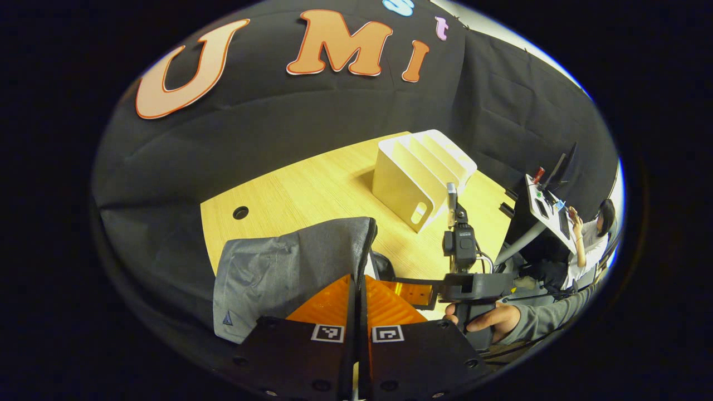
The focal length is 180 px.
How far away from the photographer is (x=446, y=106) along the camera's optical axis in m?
1.01

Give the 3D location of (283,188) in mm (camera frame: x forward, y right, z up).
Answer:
(589, -250, 70)

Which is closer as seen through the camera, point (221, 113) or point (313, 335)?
point (313, 335)

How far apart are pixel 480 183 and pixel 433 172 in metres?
0.38

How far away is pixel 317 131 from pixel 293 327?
27.44 inches

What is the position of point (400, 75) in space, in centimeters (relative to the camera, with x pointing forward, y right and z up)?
(56.6, 20.2, 65.4)

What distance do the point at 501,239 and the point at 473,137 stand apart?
0.81 metres

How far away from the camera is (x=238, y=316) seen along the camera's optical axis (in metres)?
0.26

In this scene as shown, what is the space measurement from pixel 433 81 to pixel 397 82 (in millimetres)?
336

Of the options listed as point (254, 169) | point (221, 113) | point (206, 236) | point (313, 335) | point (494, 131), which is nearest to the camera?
point (313, 335)

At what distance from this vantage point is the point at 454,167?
1.714 feet

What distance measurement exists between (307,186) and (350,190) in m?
0.15

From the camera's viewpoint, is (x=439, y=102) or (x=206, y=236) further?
(x=439, y=102)

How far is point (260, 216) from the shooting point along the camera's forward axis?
49.8 cm

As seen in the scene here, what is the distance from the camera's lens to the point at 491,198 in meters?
0.65

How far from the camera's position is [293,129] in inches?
21.58

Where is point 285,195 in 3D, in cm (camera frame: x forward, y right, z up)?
(57.0, -23.5, 4.2)

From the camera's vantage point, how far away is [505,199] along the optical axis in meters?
0.66

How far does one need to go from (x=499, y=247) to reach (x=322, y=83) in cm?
89.0

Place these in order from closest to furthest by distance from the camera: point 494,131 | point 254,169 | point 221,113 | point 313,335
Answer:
1. point 313,335
2. point 221,113
3. point 254,169
4. point 494,131

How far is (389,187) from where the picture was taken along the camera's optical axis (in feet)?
1.70

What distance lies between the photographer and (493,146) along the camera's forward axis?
94.8 cm
